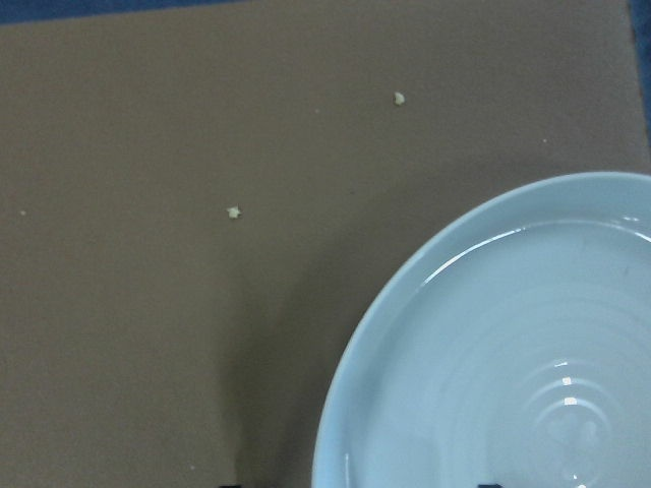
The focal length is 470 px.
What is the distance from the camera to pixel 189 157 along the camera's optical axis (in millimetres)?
152

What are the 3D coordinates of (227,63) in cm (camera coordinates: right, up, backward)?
(-3.2, 5.9, -15.3)

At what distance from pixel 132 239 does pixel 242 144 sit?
0.046 meters

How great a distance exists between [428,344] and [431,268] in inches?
0.99

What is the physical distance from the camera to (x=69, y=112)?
0.147 meters

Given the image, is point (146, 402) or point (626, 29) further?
point (626, 29)

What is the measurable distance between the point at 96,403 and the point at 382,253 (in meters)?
0.104

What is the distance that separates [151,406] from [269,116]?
10.1 cm

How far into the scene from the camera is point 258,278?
0.511ft

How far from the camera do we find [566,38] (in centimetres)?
17.2

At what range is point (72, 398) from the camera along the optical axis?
0.148 m

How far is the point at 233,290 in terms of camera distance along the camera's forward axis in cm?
15.5

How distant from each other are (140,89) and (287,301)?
0.270 ft

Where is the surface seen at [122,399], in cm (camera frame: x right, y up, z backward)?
(-6.5, -4.8, -15.0)

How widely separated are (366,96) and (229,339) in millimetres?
93

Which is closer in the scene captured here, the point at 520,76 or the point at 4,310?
the point at 4,310

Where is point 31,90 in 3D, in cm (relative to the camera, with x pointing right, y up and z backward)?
(-9.1, 4.8, -14.5)

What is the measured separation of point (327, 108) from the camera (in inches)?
6.23

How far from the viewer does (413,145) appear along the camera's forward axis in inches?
6.43

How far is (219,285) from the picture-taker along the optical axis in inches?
6.06

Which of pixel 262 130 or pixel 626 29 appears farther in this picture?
pixel 626 29
